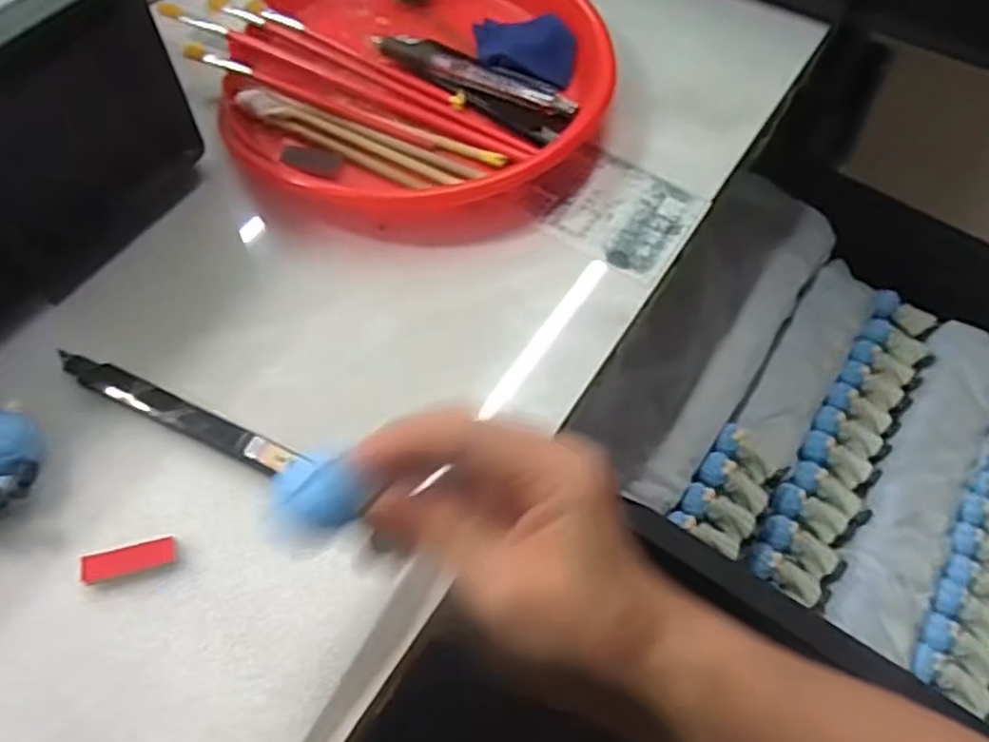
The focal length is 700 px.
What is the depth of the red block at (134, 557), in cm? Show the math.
Edge pixels: (79, 572), (177, 548)
Physical size across the view ≈ 4.3 cm
Size in pixels = √((177 − 79)² + (572 − 548)²) = 101 px
Depth = focal length × physical size / size in pixels = 700 × 4.3 / 101 = 29.8 cm
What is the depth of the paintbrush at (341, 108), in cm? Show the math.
Edge pixels: (183, 55), (514, 160)
Physical size across the view ≈ 21.4 cm
Size in pixels = √((514 − 183)² + (160 − 55)²) = 347 px
Depth = focal length × physical size / size in pixels = 700 × 21.4 / 347 = 43.2 cm
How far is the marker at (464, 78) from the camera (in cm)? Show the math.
Edge pixels: (373, 39), (574, 115)
Physical size across the view ≈ 13.6 cm
Size in pixels = √((574 − 373)² + (115 − 39)²) = 215 px
Depth = focal length × physical size / size in pixels = 700 × 13.6 / 215 = 44.3 cm
